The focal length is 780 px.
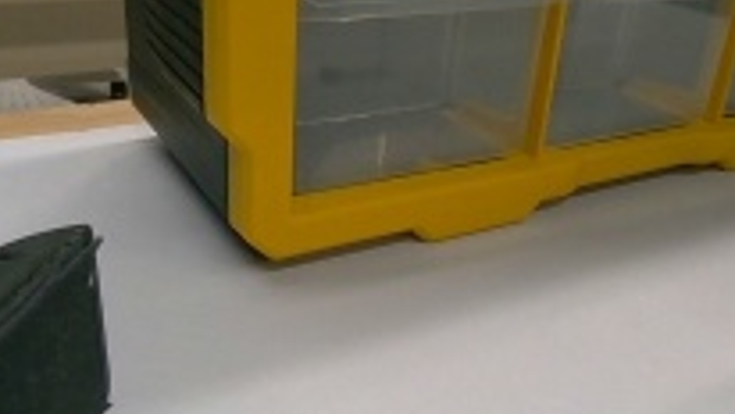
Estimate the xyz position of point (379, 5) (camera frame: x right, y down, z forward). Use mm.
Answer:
(4, -66, 254)

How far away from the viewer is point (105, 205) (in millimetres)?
322

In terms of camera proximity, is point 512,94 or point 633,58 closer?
point 512,94

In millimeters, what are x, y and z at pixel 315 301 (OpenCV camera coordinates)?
(-18, 33, 268)

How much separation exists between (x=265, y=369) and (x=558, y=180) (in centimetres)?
16.5

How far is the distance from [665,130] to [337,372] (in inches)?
8.98

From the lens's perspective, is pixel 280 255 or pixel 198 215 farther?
pixel 198 215

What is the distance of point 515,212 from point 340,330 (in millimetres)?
108

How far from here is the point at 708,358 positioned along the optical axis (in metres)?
0.254

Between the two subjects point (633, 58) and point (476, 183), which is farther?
point (633, 58)

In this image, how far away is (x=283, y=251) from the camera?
0.900 ft

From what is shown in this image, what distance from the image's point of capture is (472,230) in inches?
12.56

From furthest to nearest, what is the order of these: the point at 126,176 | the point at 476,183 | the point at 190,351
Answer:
the point at 126,176, the point at 476,183, the point at 190,351

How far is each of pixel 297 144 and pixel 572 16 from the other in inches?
5.06

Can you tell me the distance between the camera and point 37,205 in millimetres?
319

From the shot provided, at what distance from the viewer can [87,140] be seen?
1.245 ft

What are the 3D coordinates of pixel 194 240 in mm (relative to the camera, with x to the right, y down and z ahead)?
(-67, 13, 299)

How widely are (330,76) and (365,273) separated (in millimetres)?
73

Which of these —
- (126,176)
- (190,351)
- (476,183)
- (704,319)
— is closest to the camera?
(190,351)

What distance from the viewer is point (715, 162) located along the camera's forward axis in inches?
15.95

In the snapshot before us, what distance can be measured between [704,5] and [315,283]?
22.6 centimetres

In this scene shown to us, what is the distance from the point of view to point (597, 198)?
1.179 ft

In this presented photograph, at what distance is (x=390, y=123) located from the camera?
0.296 metres
